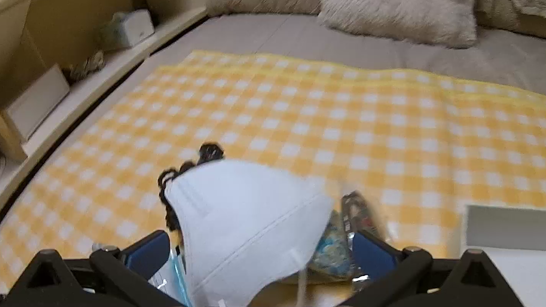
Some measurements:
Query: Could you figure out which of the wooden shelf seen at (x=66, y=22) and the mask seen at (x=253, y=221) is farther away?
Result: The wooden shelf, it's more distant.
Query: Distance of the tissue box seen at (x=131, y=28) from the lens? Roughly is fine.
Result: Close to 598 millimetres.
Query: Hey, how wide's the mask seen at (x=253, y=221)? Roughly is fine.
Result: Maybe 111 millimetres.
